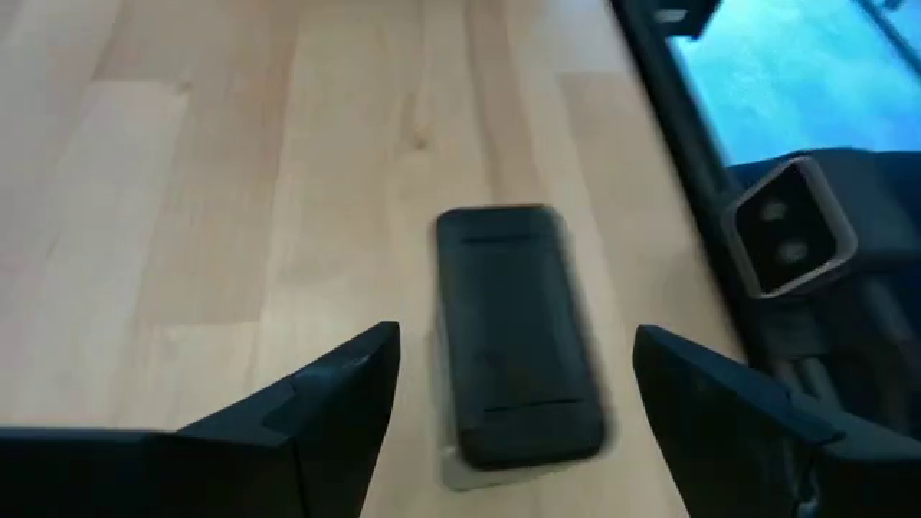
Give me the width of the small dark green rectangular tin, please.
approx. 1.2 inches

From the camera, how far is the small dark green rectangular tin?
approx. 3.7 inches

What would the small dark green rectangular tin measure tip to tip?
approx. 2.2 inches

